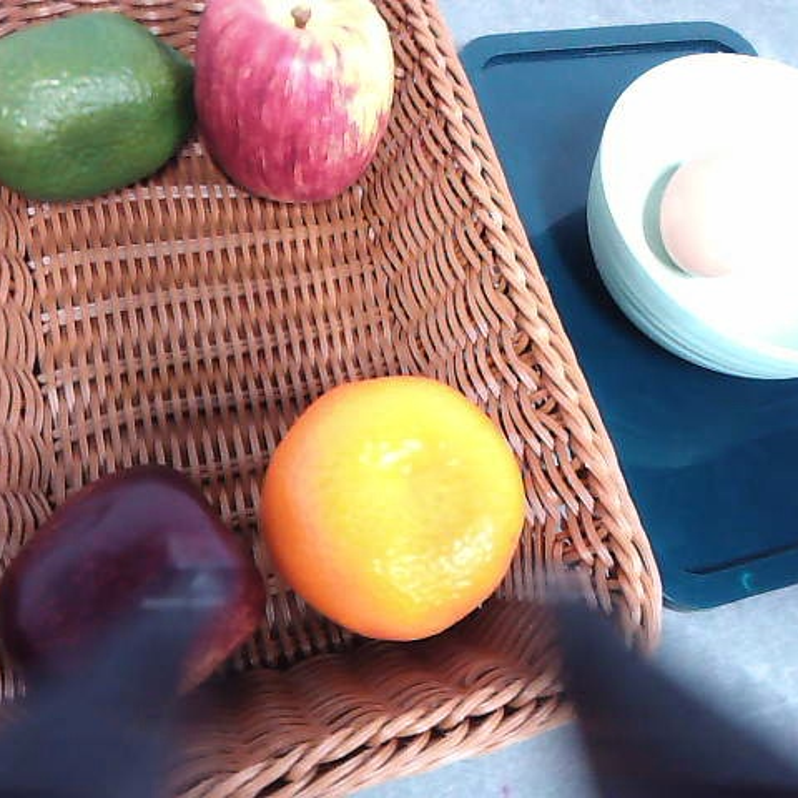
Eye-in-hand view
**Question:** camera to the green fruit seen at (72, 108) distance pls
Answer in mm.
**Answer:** Around 246 mm.

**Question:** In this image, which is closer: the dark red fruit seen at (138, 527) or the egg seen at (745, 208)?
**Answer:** The dark red fruit is in front.

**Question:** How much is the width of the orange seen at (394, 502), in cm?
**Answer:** I'd say 7.3 cm.

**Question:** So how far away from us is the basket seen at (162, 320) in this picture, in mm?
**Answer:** About 274 mm.

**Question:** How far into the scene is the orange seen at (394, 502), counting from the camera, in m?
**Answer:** 0.201 m from the camera.

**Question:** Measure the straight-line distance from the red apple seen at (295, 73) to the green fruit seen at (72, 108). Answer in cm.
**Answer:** That's roughly 7.3 cm.

